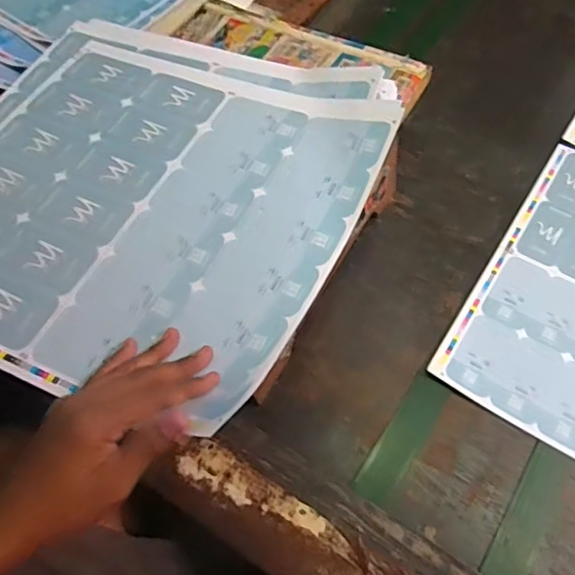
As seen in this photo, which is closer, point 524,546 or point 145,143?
point 524,546

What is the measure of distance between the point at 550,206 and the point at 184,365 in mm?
517

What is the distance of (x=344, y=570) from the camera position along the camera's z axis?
50.3 cm

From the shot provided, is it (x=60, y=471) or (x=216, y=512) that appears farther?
(x=216, y=512)

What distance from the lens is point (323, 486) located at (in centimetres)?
54.2

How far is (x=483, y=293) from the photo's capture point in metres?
0.637

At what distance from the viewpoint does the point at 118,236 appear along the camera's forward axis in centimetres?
53.2

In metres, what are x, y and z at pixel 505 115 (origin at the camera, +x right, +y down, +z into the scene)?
(0.318, -0.250, 0.768)

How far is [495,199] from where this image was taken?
2.301ft

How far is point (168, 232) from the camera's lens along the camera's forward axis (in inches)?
20.52

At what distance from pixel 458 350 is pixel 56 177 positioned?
45.3 cm

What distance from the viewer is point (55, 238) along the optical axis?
0.546 m

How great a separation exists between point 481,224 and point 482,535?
36.9cm

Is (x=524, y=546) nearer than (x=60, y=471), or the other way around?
(x=60, y=471)

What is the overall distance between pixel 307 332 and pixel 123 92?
33.0 cm

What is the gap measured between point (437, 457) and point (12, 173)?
513mm

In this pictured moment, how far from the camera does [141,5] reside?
803 millimetres

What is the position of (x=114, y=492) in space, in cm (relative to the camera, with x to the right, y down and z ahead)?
(-10.8, 13.2, 37.4)

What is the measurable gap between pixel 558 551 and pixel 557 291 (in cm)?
28.7

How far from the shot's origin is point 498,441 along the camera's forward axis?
1.822 ft

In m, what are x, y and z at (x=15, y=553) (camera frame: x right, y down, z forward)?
(-0.164, 0.164, 0.368)

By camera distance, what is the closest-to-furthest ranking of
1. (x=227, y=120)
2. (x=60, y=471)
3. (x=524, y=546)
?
(x=60, y=471) < (x=524, y=546) < (x=227, y=120)

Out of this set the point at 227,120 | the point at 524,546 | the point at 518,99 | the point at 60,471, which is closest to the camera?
the point at 60,471
